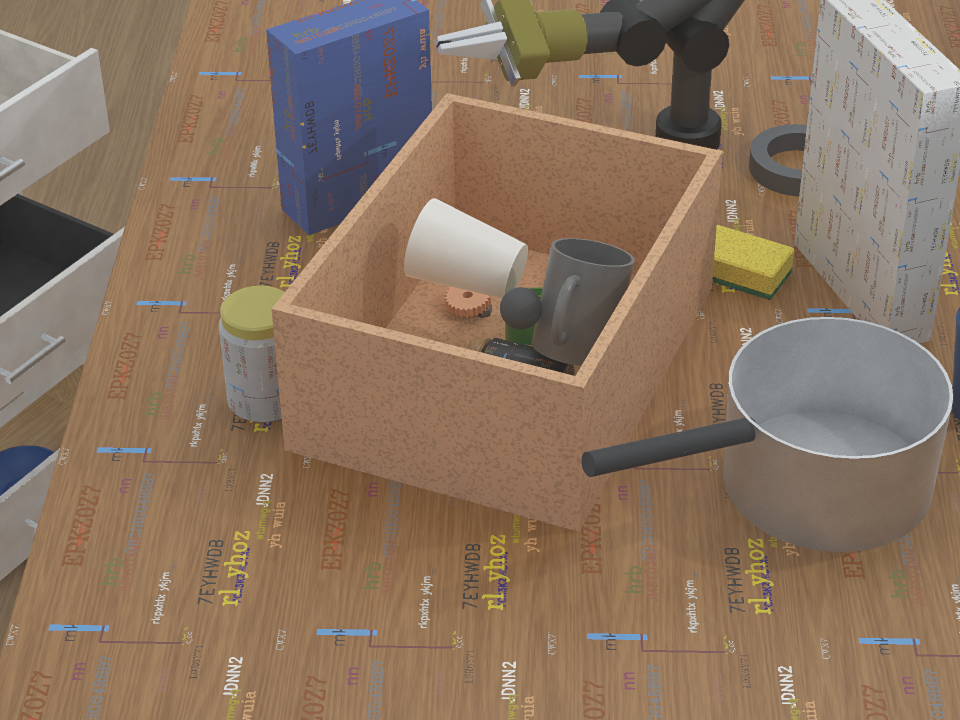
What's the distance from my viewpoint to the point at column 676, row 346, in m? Its depth is about 2.0 m.
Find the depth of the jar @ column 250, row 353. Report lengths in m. I'd estimate 1.9 m.
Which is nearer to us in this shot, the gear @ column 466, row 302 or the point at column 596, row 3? The gear @ column 466, row 302 is the nearer one.
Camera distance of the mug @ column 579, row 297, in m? Its depth is about 1.9 m.
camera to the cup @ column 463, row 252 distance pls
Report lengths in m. Estimated at 1.9 m.
